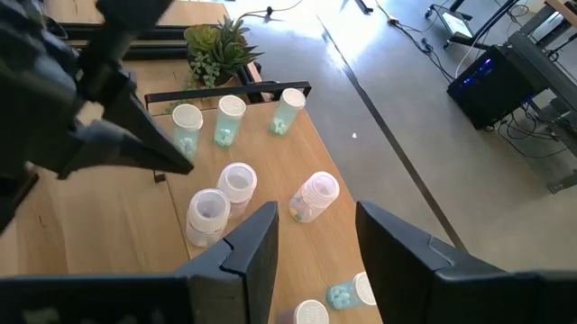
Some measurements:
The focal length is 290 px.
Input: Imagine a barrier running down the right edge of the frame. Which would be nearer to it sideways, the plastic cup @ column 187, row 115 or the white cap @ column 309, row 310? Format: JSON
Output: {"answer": "the white cap"}
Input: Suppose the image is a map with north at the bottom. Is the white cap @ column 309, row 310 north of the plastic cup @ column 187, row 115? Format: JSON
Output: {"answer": "yes"}
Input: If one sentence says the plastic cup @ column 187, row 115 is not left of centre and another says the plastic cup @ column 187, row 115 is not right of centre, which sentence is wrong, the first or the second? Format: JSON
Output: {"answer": "the first"}
